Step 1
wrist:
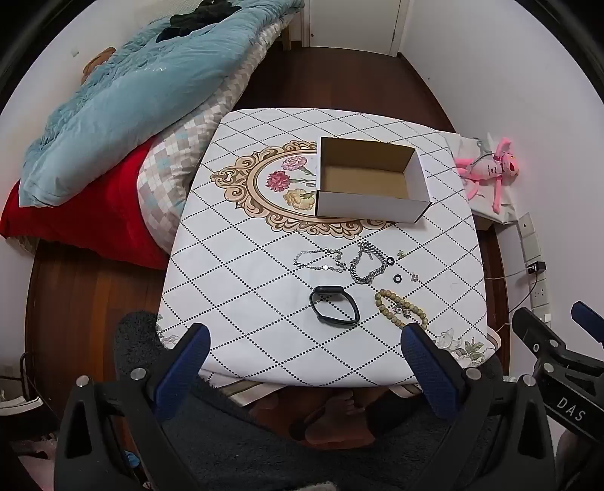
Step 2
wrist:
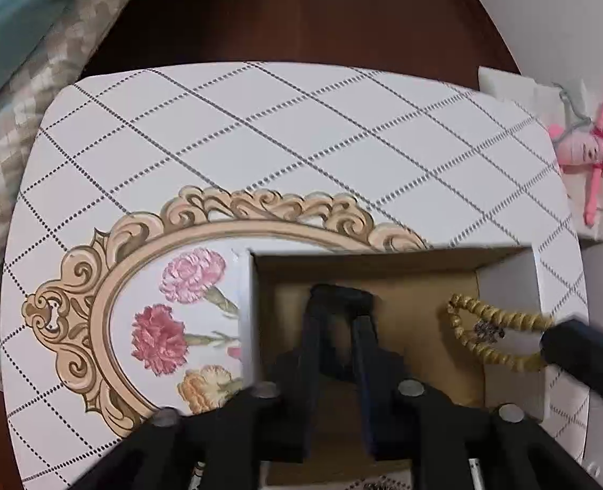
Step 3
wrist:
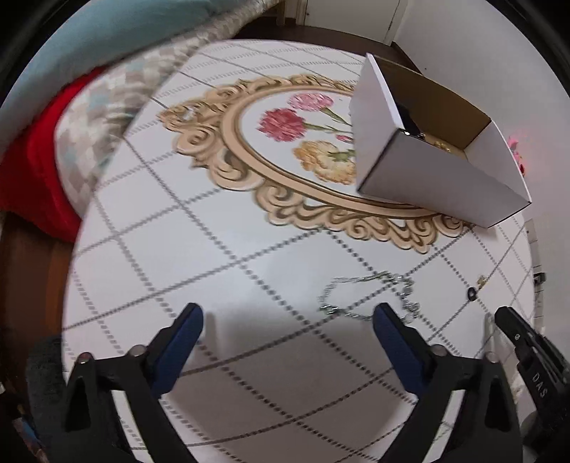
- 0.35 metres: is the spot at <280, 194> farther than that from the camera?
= No
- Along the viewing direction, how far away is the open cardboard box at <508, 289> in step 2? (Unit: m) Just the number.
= 0.19
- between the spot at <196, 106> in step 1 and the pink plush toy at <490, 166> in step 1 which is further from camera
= pink plush toy at <490, 166> in step 1
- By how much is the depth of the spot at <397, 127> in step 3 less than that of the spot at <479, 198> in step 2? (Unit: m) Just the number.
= 0.16
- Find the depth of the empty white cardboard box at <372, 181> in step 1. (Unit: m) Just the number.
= 0.40
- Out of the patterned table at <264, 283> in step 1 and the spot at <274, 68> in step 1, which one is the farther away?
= spot at <274, 68> in step 1
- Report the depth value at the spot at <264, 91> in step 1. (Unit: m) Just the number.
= 1.21
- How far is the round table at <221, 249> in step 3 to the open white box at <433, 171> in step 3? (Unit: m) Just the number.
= 0.16
